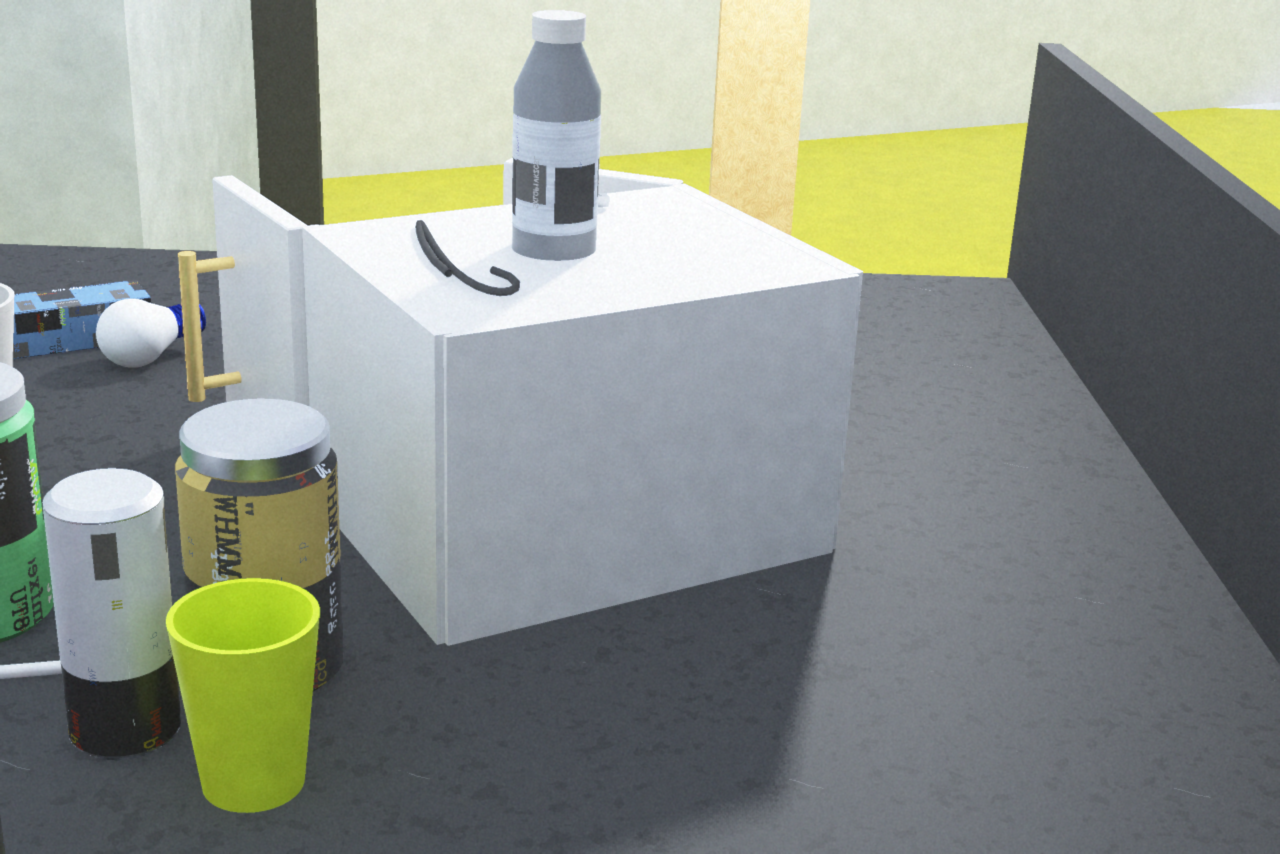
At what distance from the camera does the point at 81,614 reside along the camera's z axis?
2.516 feet

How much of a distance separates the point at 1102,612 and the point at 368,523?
0.434 meters

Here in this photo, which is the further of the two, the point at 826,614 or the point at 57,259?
the point at 57,259

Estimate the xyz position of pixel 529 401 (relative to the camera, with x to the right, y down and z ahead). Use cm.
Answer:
(-5.8, -1.3, 87.9)

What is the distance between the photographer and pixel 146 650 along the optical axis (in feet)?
2.571

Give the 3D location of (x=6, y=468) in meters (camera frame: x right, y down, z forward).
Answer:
(-0.327, 0.021, 0.860)

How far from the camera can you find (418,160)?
4.290m

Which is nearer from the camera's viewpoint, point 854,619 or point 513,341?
point 513,341

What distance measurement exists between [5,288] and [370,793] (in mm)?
531

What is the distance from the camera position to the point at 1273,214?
987mm

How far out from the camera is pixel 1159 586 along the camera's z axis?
1.009m

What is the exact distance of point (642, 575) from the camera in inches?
37.89

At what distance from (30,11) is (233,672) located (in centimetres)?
154.7

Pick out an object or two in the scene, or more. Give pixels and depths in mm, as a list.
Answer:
- bulb (139, 331): 1232 mm

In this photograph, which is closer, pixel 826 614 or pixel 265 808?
pixel 265 808

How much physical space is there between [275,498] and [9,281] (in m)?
0.739

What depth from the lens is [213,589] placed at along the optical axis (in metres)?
0.777

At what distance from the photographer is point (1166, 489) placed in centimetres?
111.9
